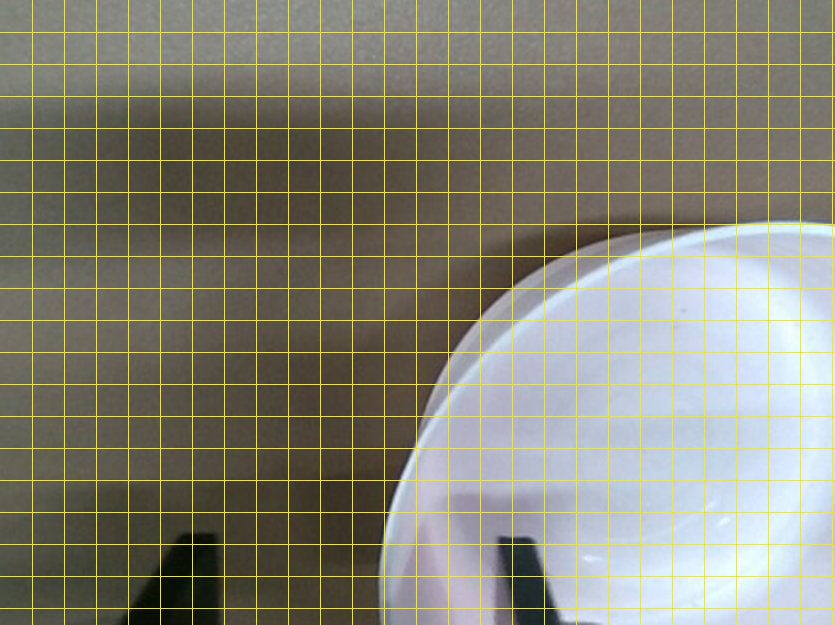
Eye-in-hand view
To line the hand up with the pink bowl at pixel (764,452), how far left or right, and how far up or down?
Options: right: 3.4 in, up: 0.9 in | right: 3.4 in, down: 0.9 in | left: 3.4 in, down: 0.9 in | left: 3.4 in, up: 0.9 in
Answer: right: 3.4 in, up: 0.9 in
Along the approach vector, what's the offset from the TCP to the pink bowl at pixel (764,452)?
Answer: 0.4 in
